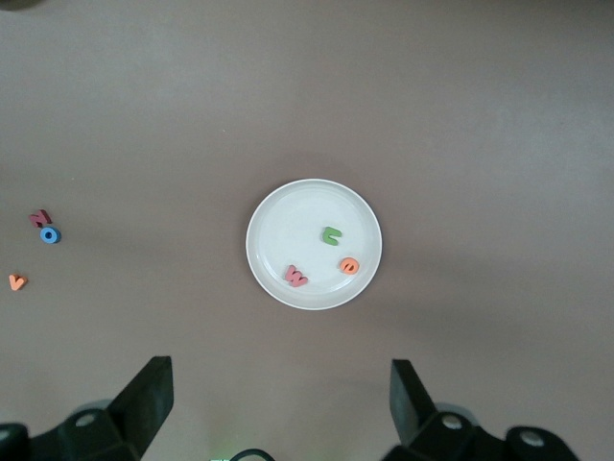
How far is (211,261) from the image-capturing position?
0.577 m

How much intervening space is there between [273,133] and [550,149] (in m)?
0.397

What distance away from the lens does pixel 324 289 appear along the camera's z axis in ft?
1.888

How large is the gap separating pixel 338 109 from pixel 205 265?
0.307m

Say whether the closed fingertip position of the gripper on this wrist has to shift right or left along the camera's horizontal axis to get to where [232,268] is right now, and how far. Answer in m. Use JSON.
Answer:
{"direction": "left", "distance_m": 0.109}

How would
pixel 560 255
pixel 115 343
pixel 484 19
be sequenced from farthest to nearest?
1. pixel 115 343
2. pixel 560 255
3. pixel 484 19

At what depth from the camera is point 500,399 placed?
616mm

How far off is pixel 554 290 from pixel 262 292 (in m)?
0.457

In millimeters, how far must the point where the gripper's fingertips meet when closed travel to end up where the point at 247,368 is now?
492

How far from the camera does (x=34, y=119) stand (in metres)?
0.535

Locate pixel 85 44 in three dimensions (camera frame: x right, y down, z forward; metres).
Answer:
(-0.311, -0.260, 0.511)

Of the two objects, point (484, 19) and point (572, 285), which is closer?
point (484, 19)

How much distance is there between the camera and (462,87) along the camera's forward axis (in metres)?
0.512

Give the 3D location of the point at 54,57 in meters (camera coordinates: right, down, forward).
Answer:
(-0.358, -0.245, 0.515)

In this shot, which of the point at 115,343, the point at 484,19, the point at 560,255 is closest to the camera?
the point at 484,19

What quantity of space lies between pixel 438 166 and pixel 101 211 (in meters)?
0.510

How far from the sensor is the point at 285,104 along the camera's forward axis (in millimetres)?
522

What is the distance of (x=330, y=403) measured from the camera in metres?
0.627

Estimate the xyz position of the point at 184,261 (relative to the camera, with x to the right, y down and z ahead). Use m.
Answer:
(-0.195, 0.046, 0.578)

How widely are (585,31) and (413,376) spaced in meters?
0.587

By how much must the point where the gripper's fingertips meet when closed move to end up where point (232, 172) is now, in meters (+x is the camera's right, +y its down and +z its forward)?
(-0.102, -0.147, 0.382)

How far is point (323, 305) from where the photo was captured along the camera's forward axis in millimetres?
571

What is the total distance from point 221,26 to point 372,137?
25.7 cm

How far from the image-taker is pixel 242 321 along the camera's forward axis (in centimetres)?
59.9

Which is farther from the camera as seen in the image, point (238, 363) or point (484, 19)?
point (238, 363)

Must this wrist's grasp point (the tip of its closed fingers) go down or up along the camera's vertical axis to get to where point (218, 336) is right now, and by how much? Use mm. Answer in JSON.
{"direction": "down", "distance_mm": 111}

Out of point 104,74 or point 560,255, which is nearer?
point 104,74
